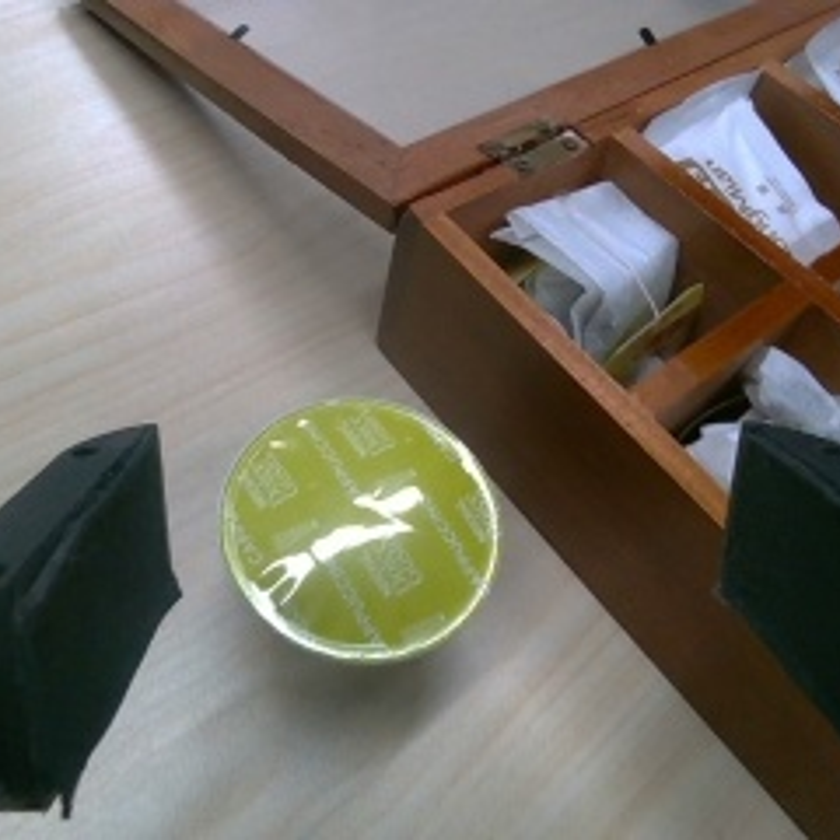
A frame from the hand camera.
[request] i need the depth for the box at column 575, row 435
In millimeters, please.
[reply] 154 millimeters
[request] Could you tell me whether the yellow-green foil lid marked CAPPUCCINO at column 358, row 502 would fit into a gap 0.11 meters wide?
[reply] yes
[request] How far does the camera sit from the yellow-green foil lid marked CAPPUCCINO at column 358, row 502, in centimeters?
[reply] 14.3 centimeters
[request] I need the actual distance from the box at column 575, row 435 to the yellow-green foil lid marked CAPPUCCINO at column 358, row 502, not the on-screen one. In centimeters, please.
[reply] 4.7 centimeters
